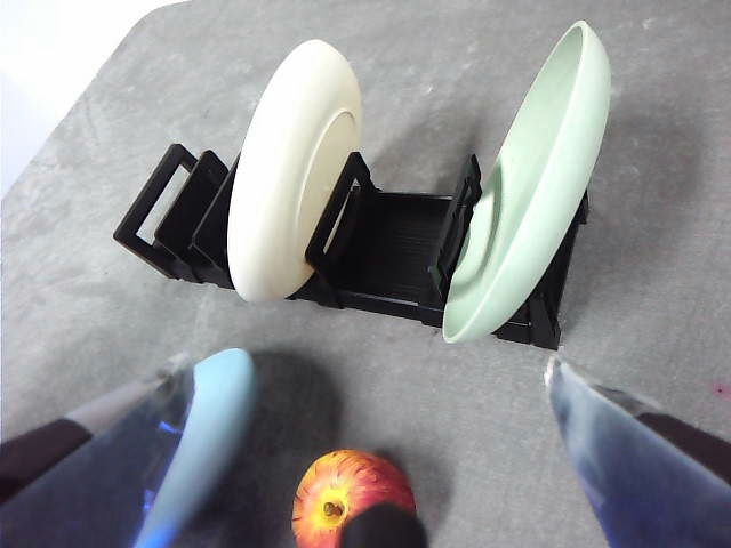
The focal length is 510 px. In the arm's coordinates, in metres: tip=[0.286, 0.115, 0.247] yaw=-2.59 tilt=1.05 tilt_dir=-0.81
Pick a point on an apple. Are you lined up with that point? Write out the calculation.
Apple: at (348, 480)
Spot straight below the gripper: (504, 537)
Gap right in the picture ≈ -0.076 m
Gap up in the picture ≈ 0.023 m
Picture right, in the arm's axes = (cos(yaw), sin(yaw)) = (cos(-2.59), sin(-2.59)) = (-0.852, -0.524)
Picture up, in the arm's axes = (-sin(yaw), cos(yaw)) = (0.524, -0.852)
Move = gap right · picture right + gap up · picture up = -0.076 · (-0.852, -0.524) + 0.023 · (0.524, -0.852) = (0.077, 0.020) m
Goal = tip + move = (0.286, 0.115) + (0.077, 0.020) = (0.363, 0.135) m
Distance to move = √(0.077² + 0.020²) = 0.080 m
Lined up (within 0.02 m)? 0.080 ≥ 0.02, so no
